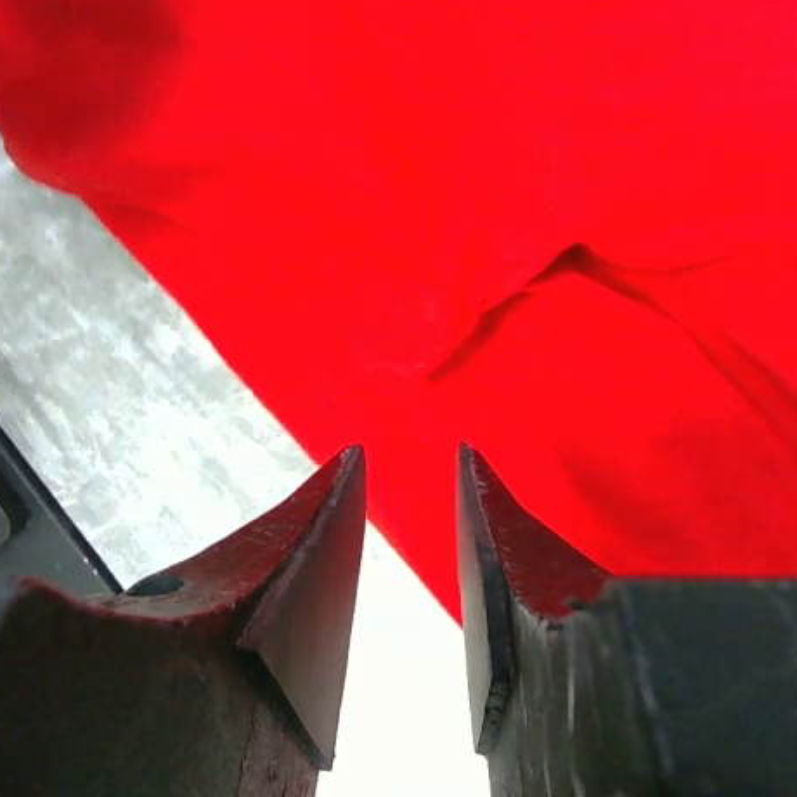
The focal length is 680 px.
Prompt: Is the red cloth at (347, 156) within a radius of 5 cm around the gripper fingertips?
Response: No.

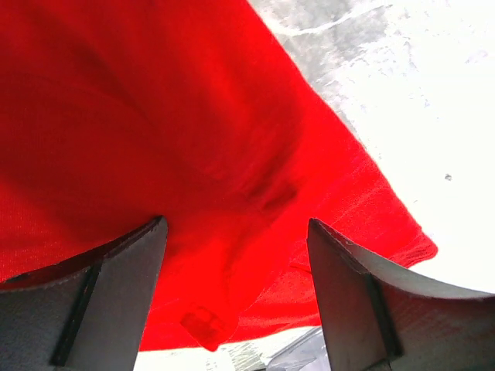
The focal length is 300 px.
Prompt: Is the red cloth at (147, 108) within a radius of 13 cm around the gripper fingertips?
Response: Yes.

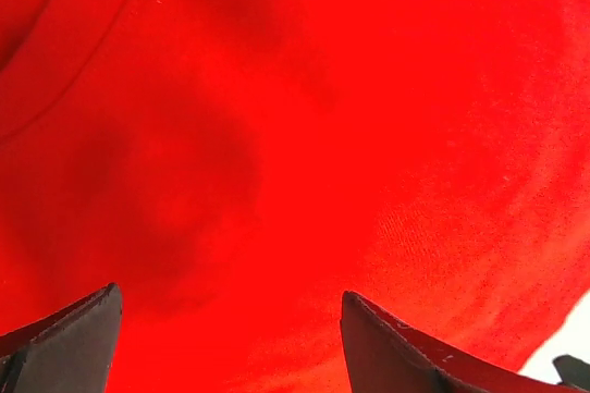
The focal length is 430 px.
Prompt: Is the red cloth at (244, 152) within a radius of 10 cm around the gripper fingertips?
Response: Yes.

